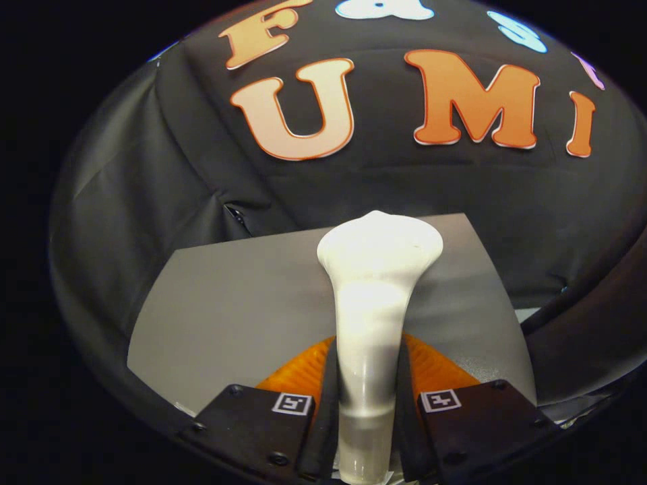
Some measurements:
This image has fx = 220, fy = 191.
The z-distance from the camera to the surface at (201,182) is 79 cm.
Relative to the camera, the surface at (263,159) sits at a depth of 75 cm.
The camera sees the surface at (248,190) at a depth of 86 cm.
